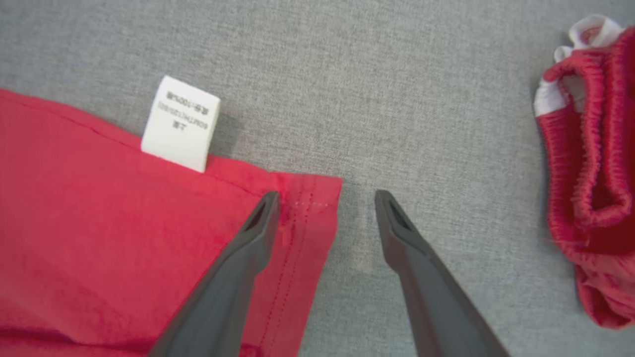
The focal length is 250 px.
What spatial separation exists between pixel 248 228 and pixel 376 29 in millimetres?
117

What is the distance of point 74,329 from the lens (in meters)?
0.10

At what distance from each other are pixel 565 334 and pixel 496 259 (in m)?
0.07

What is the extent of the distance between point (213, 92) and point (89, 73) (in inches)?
2.38

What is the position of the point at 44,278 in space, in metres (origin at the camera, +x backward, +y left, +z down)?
(-0.106, 0.125, 0.047)

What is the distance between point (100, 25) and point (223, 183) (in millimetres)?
100

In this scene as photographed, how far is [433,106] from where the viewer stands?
0.13m

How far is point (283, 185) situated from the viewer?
4.50 inches

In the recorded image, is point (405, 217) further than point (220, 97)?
No

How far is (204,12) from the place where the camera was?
0.389ft

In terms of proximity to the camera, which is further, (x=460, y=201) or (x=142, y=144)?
(x=460, y=201)

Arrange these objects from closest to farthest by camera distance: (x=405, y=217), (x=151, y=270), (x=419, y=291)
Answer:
(x=419, y=291), (x=405, y=217), (x=151, y=270)

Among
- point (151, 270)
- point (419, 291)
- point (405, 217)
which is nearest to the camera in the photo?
point (419, 291)

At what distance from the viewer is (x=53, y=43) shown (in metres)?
0.11

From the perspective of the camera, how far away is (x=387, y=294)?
12.2 cm

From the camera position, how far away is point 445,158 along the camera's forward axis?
0.12 m

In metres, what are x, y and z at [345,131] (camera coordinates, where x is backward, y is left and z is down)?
(-0.121, -0.015, -0.023)

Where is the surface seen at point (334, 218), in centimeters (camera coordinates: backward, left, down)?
(-11.6, -0.9, 2.0)

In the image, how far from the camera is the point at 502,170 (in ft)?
0.42

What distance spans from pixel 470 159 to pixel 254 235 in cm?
11.4

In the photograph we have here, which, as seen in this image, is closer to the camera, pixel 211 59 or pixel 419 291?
pixel 419 291

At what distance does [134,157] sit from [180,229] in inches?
1.54

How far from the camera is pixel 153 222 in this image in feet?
0.37
